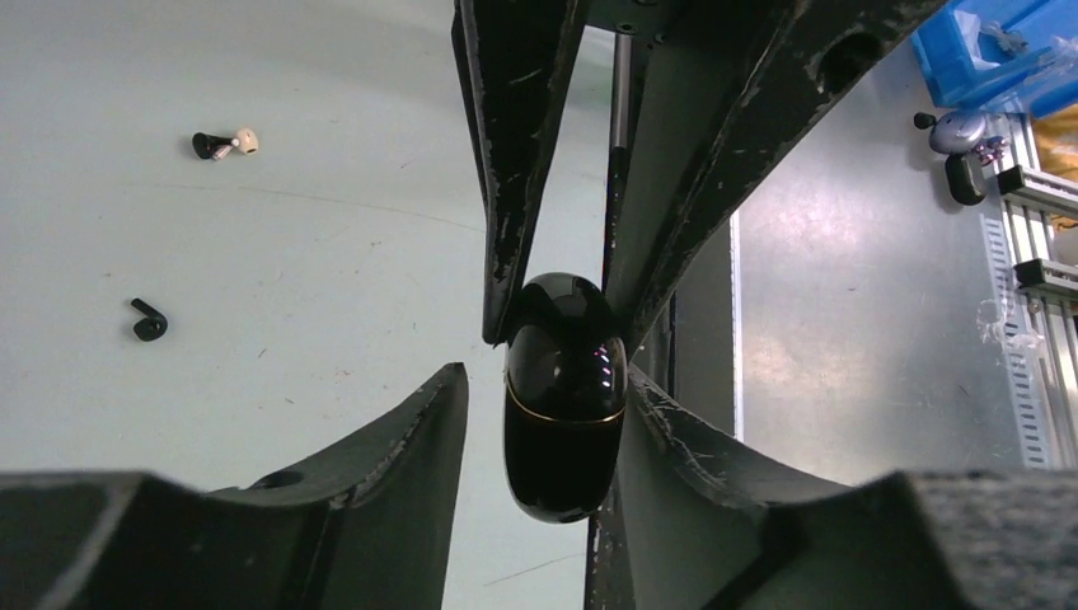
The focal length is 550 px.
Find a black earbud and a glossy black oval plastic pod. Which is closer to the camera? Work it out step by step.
Black earbud: pixel (151, 327), depth ≈ 34.5 cm
Glossy black oval plastic pod: pixel (567, 352), depth ≈ 10.0 cm
Comparison: 10.0 < 34.5
Closer: glossy black oval plastic pod
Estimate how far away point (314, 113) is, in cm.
42.3
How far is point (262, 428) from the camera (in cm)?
35.4
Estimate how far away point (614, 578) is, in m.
0.39
